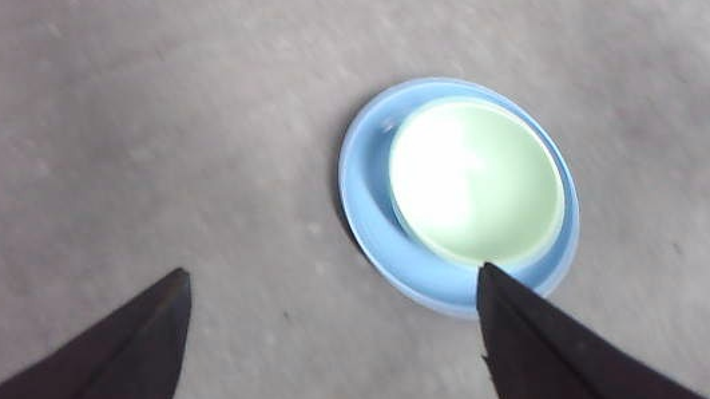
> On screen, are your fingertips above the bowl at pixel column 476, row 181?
No.
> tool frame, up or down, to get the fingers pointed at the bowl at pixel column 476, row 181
To aim directly at the bowl at pixel column 476, row 181, the end effector must shift, in its own frame, down.
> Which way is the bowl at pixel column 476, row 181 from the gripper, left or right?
Aligning the TCP with the bowl at pixel column 476, row 181 requires a shift to the right.
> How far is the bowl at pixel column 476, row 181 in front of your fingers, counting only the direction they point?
In the gripper's forward direction, the gap from the tips to the bowl at pixel column 476, row 181 measures 36.8 cm.
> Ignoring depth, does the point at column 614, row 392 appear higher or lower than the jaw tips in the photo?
The point at column 614, row 392 is lower in the photo.
